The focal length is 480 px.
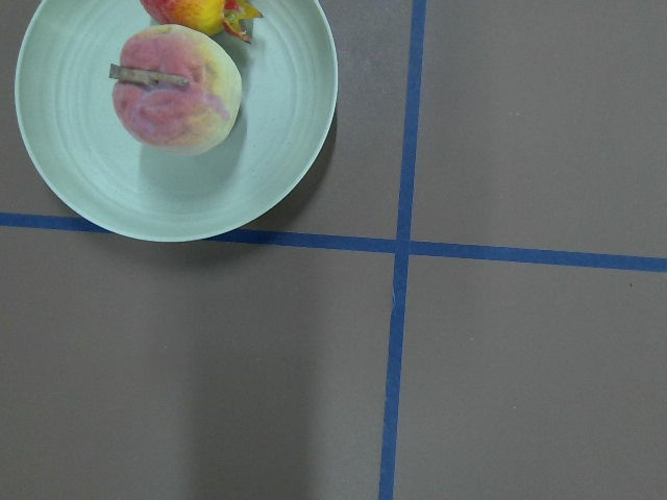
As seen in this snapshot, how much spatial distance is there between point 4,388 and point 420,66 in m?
0.396

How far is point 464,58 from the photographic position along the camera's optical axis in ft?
1.204

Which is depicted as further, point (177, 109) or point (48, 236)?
point (48, 236)

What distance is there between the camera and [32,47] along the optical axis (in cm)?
34.2

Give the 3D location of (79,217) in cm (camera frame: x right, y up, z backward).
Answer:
(-19.3, 2.4, -36.4)

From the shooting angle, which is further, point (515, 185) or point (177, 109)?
point (515, 185)

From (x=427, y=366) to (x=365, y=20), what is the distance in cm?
26.7

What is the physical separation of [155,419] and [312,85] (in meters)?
0.271

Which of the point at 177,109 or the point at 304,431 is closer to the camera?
the point at 177,109

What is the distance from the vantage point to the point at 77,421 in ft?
1.166

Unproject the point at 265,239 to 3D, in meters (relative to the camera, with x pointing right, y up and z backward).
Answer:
(-0.052, 0.007, -0.362)

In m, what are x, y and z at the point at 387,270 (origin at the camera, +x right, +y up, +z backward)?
(0.040, -0.016, -0.359)

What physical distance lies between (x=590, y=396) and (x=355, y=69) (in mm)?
300

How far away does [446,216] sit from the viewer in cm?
36.0

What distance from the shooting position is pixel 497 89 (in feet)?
1.198

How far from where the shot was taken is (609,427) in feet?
1.147

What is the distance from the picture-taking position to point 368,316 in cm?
35.7

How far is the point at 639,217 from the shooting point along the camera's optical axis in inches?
14.10

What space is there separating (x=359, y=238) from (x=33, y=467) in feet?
0.967

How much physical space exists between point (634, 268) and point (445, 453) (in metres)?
0.196

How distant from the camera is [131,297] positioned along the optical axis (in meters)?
0.360
